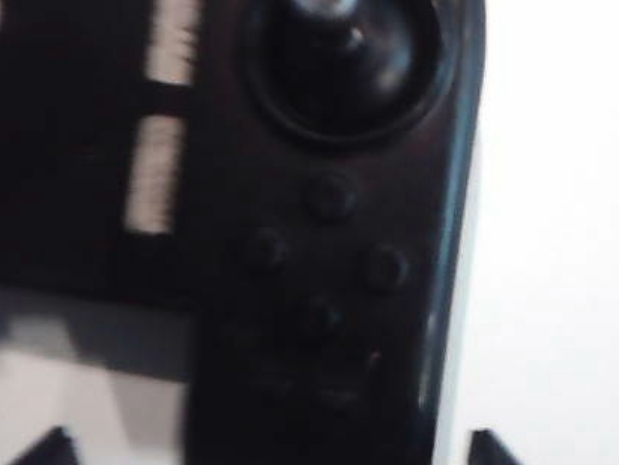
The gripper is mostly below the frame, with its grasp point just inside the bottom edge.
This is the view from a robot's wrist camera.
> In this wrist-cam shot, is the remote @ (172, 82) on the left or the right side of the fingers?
Left
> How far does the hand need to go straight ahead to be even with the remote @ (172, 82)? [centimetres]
4.6 cm
